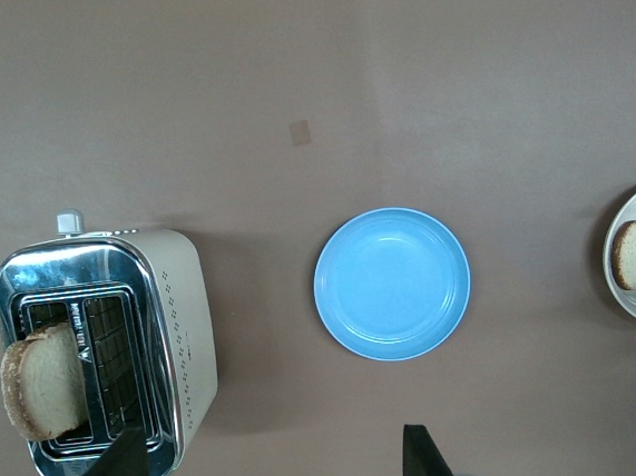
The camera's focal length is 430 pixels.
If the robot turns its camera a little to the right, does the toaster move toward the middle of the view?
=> No
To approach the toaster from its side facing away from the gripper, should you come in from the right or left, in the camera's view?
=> Left
